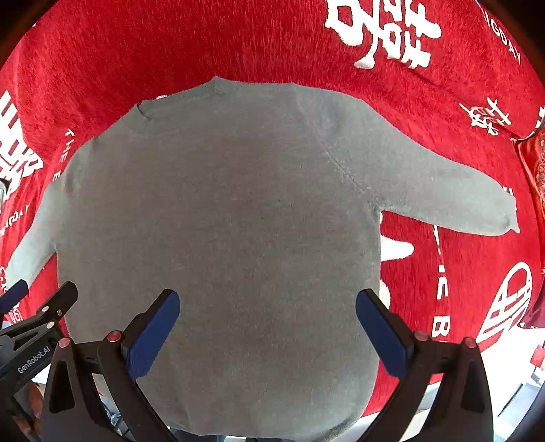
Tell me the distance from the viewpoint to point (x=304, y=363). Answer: 16.9cm
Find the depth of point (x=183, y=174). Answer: 21.1cm
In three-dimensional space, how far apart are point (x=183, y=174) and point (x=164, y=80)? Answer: 16.3cm
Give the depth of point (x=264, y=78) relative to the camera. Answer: 23.9cm
